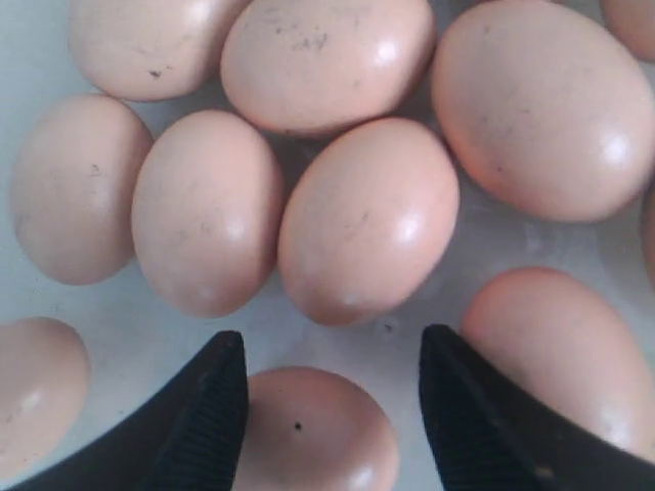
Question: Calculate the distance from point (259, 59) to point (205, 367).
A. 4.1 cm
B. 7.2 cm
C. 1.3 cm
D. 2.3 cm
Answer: B

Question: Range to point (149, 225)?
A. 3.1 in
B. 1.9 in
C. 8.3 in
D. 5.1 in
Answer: D

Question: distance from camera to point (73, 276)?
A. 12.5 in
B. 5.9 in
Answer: B

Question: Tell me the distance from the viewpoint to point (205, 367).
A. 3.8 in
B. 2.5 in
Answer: A

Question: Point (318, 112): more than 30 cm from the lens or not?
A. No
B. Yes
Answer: A

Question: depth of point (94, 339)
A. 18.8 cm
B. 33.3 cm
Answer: A

